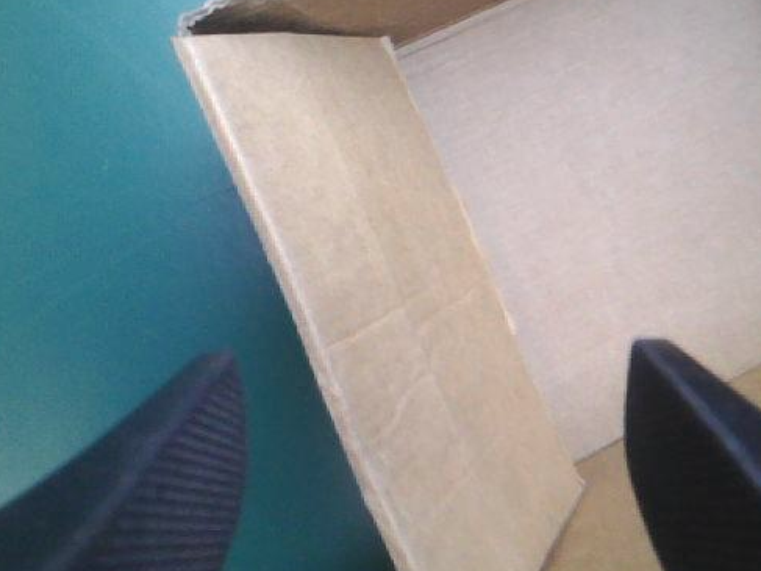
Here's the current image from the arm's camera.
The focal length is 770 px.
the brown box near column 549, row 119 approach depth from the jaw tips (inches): 8
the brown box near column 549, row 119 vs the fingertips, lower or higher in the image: higher
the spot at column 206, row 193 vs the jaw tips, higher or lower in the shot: higher
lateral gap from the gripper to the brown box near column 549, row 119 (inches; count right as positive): +2
